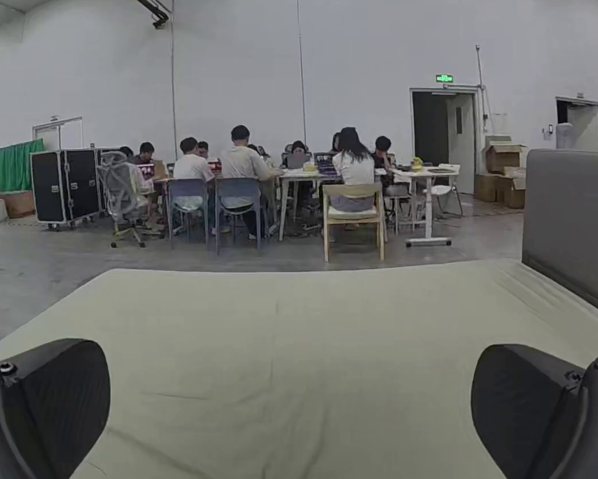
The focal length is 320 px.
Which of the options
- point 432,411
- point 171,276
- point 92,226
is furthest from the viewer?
point 92,226

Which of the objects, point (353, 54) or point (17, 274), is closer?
point (17, 274)

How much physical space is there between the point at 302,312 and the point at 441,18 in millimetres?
6663

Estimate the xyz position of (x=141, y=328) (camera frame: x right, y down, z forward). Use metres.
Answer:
(-0.507, 0.304, 0.965)

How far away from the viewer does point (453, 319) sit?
93.6 cm

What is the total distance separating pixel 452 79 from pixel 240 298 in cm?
623.4

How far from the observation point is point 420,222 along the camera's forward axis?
4.030 metres

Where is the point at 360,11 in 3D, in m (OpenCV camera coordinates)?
(1.219, -4.304, 5.075)

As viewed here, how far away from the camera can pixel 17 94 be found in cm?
559.7

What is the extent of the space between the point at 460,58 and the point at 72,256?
7.278 metres

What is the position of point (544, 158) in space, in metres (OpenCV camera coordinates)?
(1.020, -0.295, 1.066)

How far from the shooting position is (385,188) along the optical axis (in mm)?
3725

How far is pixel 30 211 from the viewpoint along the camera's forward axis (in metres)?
5.759

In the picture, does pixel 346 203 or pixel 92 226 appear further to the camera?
pixel 92 226

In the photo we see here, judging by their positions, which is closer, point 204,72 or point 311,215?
point 311,215

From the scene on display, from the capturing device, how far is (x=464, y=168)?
6312mm

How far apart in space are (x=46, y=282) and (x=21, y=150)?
19.475ft

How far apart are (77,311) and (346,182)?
7.818ft

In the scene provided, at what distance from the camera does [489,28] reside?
16.408 feet

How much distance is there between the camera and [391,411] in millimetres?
616

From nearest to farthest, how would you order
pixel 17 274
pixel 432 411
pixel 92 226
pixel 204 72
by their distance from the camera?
1. pixel 432 411
2. pixel 17 274
3. pixel 92 226
4. pixel 204 72

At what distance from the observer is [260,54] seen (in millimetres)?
5385

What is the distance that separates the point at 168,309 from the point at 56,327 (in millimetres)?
418
